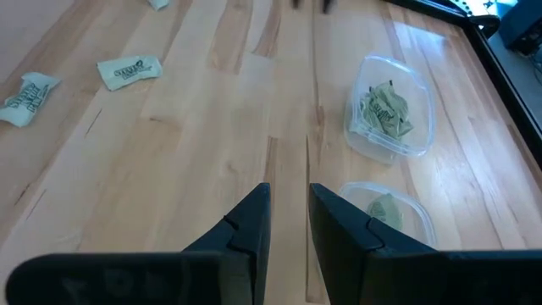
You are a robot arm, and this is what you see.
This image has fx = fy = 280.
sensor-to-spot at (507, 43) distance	2709 mm
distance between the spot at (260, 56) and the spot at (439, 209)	281 mm
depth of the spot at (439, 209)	303 mm
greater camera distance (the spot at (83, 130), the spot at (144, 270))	the spot at (83, 130)
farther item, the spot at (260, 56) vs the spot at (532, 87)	the spot at (532, 87)
